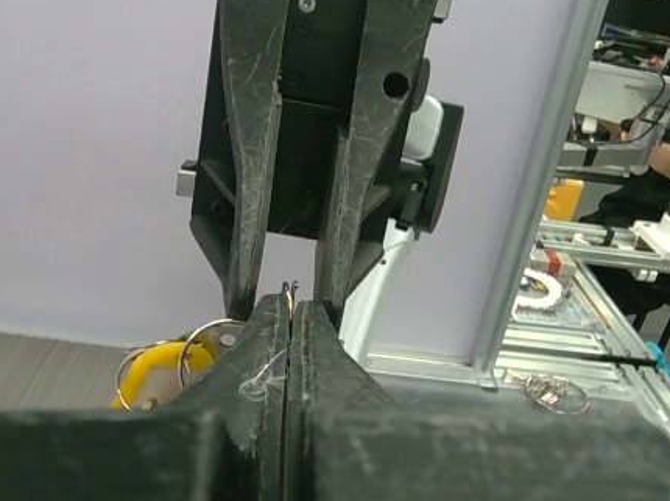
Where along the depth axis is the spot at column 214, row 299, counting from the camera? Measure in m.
0.858 m
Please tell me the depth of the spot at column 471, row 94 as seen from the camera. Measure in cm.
74.1 cm
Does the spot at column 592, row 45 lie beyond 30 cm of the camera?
yes
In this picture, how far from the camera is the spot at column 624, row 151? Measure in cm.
93.3 cm
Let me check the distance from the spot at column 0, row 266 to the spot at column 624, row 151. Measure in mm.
923 mm
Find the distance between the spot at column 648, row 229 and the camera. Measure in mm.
1366 mm
